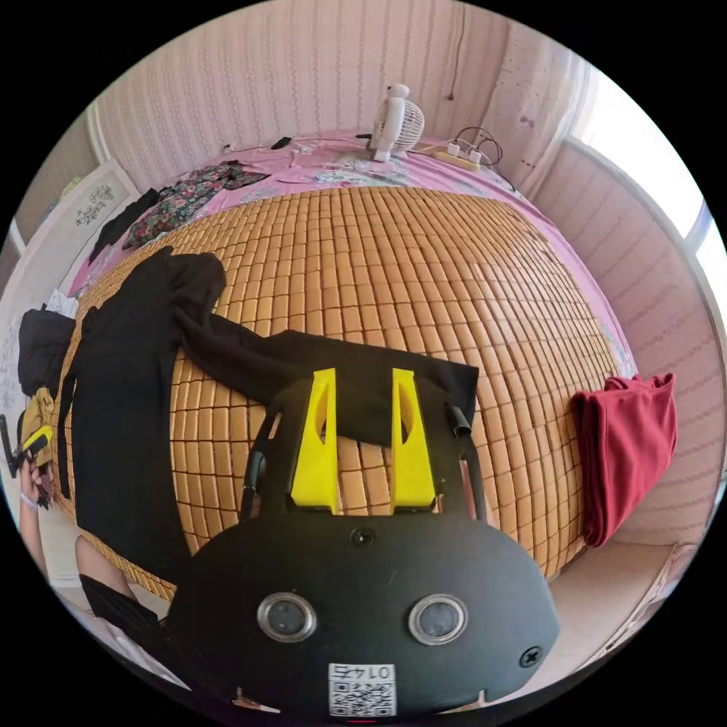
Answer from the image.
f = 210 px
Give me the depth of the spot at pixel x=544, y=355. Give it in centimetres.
24 cm from the camera.
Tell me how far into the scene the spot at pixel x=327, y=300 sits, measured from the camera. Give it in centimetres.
That's 26 cm.
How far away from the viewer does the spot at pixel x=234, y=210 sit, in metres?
About 0.36 m.
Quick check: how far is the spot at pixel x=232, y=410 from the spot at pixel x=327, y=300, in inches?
Straight line: 7 in.
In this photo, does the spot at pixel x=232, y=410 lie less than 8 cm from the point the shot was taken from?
No
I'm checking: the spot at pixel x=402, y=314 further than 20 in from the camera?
No
